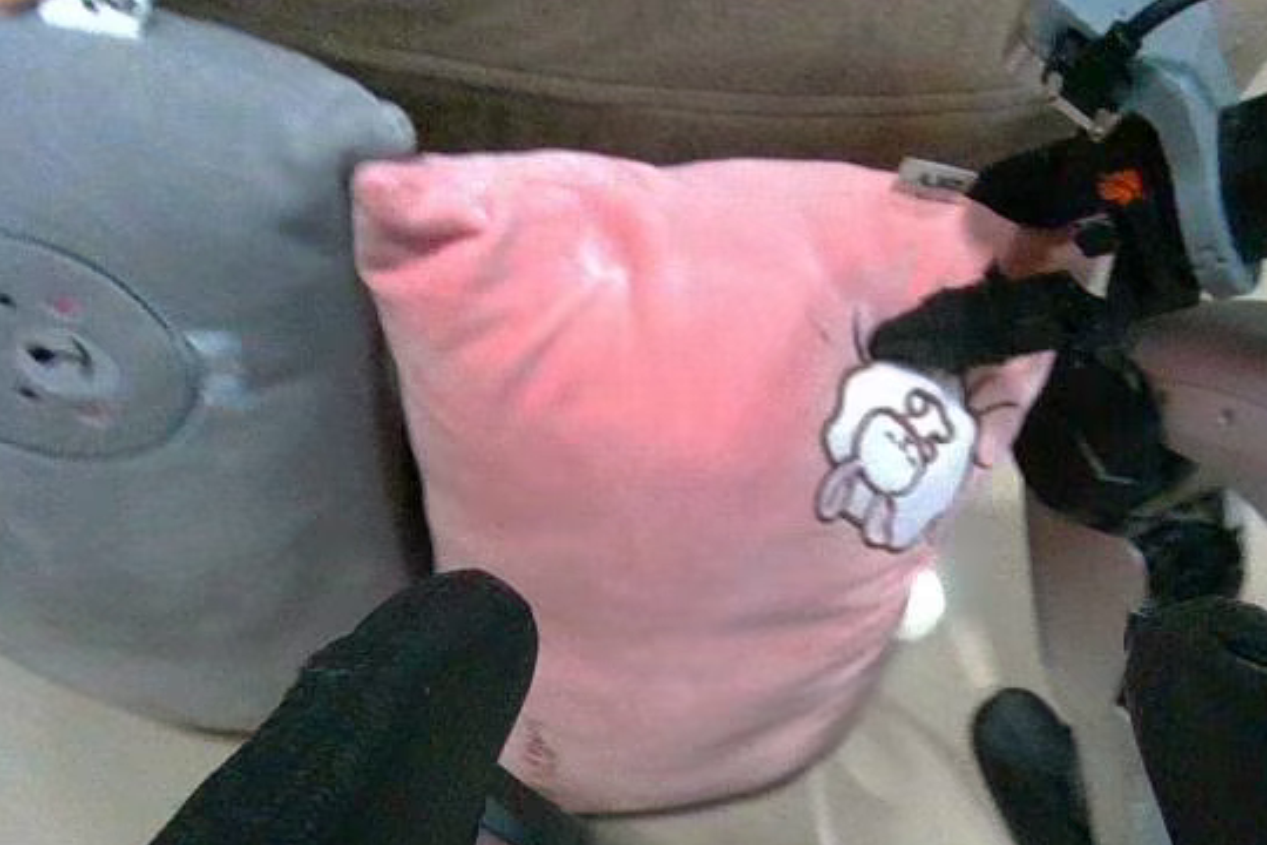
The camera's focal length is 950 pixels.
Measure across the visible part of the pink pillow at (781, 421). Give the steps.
True span ~ 25.1 cm
Edges: (427, 510), (1039, 357)
Span in the image = sqrt((1039 - 427)**2 + (510 - 357)**2) = 631 px
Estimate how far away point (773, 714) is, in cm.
47.5
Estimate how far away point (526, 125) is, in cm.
34.5
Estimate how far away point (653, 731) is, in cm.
46.4
